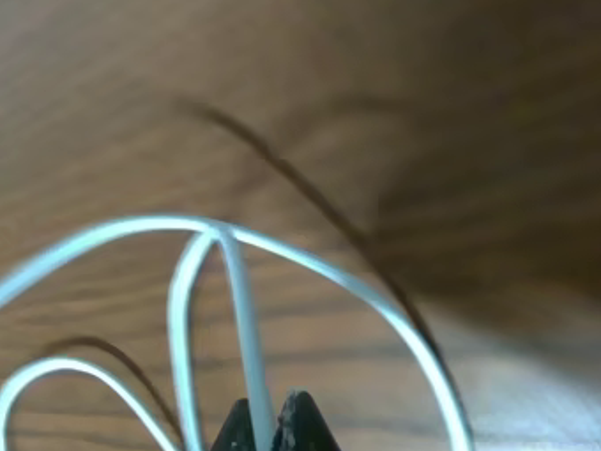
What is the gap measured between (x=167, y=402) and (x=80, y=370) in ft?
0.124

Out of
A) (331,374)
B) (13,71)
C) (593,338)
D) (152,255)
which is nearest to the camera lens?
(593,338)

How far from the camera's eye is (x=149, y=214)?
164 mm

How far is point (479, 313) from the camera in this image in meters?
0.122

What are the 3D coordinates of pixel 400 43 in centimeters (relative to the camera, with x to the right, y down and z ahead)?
(2.1, -3.9, 12.6)

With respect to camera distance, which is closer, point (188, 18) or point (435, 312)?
point (435, 312)

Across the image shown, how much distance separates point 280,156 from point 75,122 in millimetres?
75

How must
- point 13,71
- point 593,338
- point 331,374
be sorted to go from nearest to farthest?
1. point 593,338
2. point 331,374
3. point 13,71

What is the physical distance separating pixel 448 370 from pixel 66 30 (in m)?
0.147

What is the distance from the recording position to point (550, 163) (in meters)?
0.114

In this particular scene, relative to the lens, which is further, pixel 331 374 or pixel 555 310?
pixel 331 374

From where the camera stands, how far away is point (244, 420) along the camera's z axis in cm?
8.5

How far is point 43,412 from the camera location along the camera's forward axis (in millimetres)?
195

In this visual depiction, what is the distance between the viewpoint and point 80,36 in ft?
0.563

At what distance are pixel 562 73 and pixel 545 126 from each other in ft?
0.033

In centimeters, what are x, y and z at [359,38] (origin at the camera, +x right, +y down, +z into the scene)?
(1.3, -4.2, 13.1)

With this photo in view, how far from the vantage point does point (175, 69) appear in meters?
0.155

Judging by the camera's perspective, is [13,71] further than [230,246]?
Yes

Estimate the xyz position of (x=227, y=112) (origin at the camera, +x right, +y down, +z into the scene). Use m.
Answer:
(-0.019, -0.029, 0.148)

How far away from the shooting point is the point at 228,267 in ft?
0.499

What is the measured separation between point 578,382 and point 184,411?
0.103 meters

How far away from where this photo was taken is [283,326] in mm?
145

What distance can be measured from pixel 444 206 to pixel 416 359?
0.114 feet
